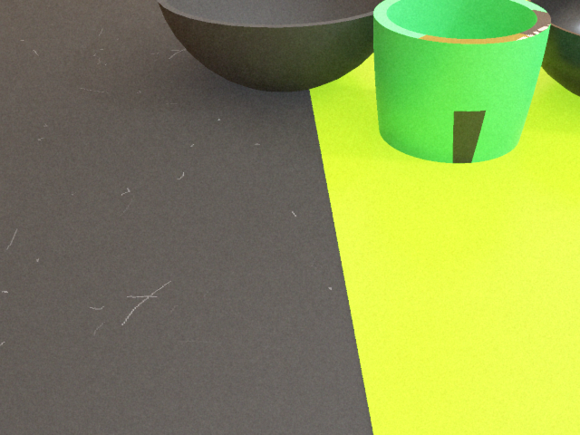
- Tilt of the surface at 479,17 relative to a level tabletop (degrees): 87
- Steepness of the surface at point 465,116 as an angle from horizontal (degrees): 84
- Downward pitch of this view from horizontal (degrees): 33
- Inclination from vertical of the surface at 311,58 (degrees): 27
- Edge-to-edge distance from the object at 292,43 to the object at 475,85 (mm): 6
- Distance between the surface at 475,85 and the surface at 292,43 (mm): 71
